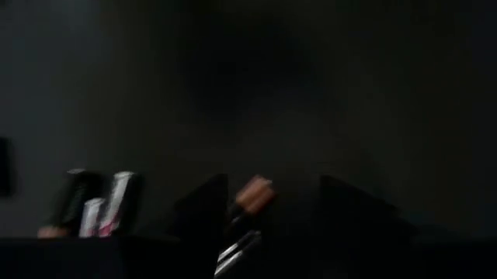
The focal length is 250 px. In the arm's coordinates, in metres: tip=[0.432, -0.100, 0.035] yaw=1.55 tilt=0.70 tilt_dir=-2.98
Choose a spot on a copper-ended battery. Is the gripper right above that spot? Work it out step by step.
Copper-ended battery: at (252, 192)
Spot straight below the gripper: (276, 193)
Gap right in the image ≈ -0.012 m
Gap up in the image ≈ 0.000 m
Image right, in the arm's axes = (cos(yaw), sin(yaw)) = (cos(1.55), sin(1.55)) = (0.021, 1.000)
Image up, in the arm's axes = (-sin(yaw), cos(yaw)) = (-1.000, 0.021)
Move = gap right × image right + gap up × image up = -0.012 × (0.021, 1.000) + 0.000 × (-1.000, 0.021) = (0.000, -0.012) m
Goal = tip + move = (0.432, -0.100) + (0.000, -0.012) = (0.432, -0.112) m
Distance to move = √(0.000² + (-0.012)²) = 0.012 m
Lined up (within 0.02 m)? 0.012 < 0.02, so yes
